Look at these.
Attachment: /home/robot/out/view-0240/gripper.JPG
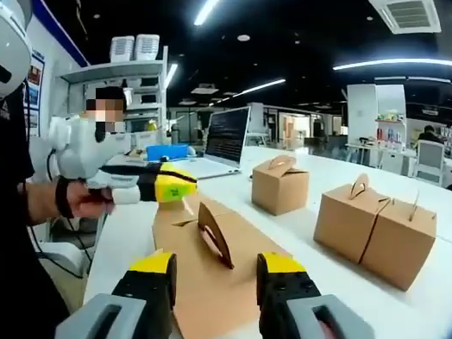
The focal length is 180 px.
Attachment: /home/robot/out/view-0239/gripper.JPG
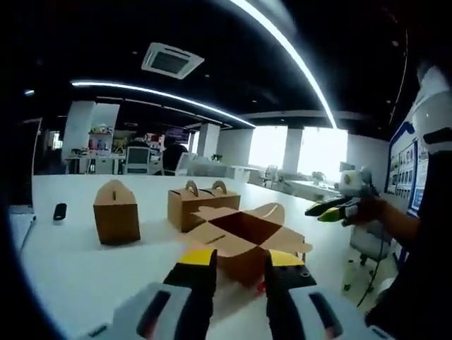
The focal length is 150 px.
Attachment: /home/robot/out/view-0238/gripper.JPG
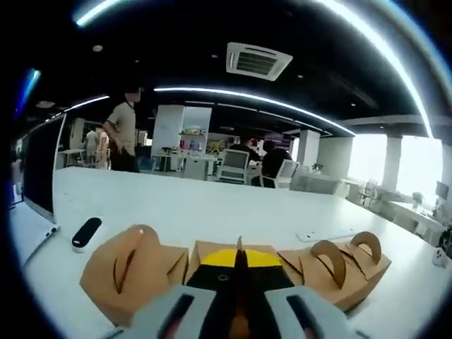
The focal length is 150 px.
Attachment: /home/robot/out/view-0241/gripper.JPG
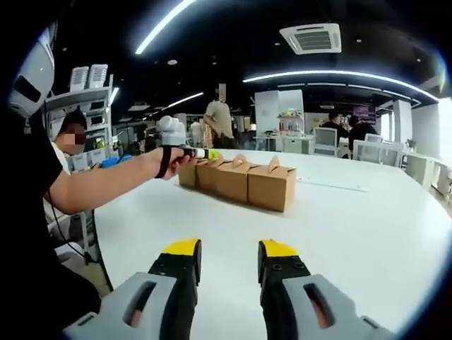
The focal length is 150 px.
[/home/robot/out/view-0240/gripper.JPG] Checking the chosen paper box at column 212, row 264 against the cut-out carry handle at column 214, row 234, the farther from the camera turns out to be the cut-out carry handle.
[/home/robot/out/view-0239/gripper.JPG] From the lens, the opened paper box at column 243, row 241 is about 19.0 cm away.
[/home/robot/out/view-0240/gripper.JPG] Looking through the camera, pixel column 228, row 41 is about 289.5 cm away.
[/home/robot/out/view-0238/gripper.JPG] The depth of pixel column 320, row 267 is 12.6 cm.
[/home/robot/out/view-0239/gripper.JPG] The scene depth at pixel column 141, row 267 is 17.7 cm.
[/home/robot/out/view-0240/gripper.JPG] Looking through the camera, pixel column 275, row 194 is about 35.8 cm away.
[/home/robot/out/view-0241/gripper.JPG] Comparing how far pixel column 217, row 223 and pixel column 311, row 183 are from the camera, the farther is pixel column 311, row 183.
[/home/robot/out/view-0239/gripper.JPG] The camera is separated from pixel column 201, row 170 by 139.2 cm.
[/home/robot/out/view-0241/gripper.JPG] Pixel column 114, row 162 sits 93.6 cm from the camera.
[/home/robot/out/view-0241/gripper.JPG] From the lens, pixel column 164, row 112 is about 483.3 cm away.
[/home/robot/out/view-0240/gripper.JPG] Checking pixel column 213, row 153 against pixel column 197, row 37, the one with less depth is pixel column 213, row 153.
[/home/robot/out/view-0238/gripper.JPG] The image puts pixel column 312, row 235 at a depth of 37.1 cm.
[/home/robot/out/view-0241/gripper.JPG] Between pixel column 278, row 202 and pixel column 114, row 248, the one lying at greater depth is pixel column 278, row 202.
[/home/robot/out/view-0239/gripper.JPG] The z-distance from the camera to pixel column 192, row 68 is 191.6 cm.
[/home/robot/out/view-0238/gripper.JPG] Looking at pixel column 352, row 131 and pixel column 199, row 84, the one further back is pixel column 352, row 131.
